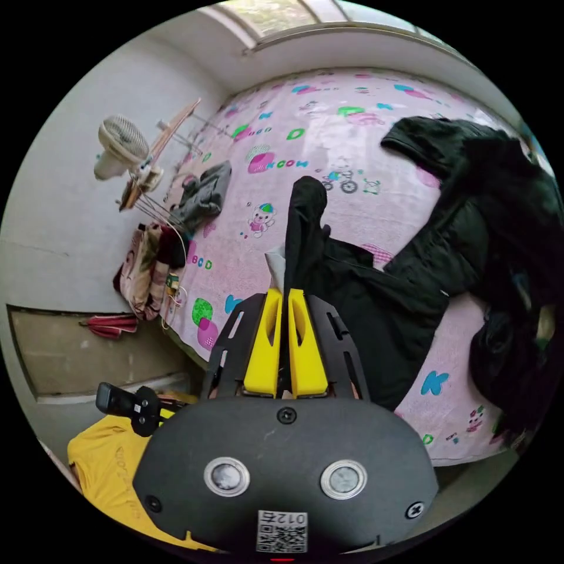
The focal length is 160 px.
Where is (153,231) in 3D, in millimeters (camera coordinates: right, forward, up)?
(-614, 611, 271)

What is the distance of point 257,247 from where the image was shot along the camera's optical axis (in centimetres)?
50.3

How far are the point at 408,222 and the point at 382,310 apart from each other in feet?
0.771

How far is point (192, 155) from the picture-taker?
2.797ft

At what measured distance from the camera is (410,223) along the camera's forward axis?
1.042 ft

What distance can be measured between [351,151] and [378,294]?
462mm

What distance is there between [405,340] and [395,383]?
100mm

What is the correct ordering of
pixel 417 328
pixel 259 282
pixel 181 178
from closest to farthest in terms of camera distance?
pixel 417 328 < pixel 259 282 < pixel 181 178

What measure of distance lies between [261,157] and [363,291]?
0.641 meters

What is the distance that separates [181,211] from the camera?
2.093 ft

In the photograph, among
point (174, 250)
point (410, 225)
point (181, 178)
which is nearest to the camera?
point (410, 225)

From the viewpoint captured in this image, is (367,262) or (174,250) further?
(174,250)

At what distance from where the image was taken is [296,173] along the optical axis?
0.469 metres

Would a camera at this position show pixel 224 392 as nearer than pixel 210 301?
Yes

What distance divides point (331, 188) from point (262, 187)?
0.249 meters

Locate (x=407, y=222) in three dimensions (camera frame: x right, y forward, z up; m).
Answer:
(0.312, 0.321, 0.165)

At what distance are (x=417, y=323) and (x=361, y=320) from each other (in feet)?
0.408

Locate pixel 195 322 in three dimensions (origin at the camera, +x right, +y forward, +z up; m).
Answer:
(-0.348, 0.597, -0.135)

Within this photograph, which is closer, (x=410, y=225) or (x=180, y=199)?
(x=410, y=225)

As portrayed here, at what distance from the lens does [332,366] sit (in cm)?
6.5

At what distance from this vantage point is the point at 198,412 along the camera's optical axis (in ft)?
0.138

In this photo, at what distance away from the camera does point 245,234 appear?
0.531 m

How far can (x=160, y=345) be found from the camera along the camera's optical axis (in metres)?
1.323
